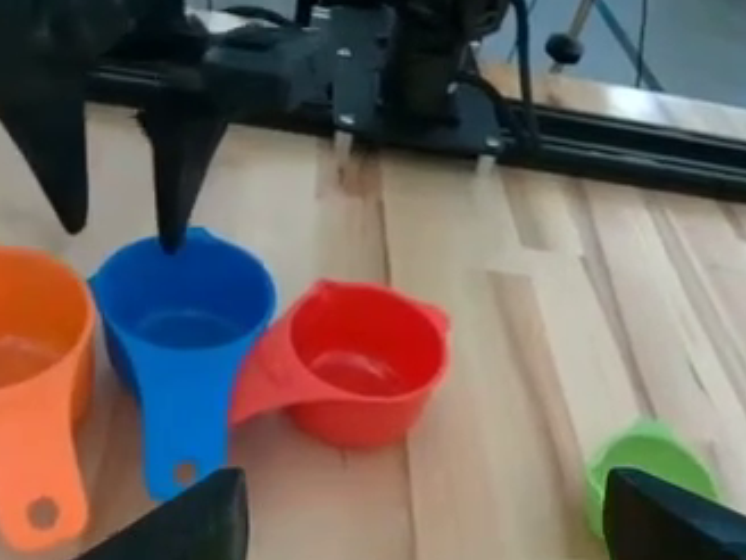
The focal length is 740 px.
If you packed items into a bag while scanning the picture left to right, would the green cup @ (x=649, y=447) go in after the blue top cup @ (x=187, y=299)?
=> Yes.
Suppose the green cup @ (x=649, y=447) and the blue top cup @ (x=187, y=299) switched positions. On which side of the blue top cup @ (x=187, y=299) would the green cup @ (x=649, y=447) then be, left or right?
=> Left.
